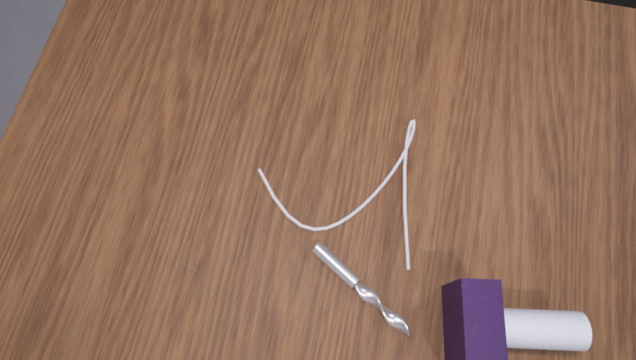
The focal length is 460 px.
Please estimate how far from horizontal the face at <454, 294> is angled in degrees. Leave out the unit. 90
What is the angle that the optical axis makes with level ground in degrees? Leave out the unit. 71
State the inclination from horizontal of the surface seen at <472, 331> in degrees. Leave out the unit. 0
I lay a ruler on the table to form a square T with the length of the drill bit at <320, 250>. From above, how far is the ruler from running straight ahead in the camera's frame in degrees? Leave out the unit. 43
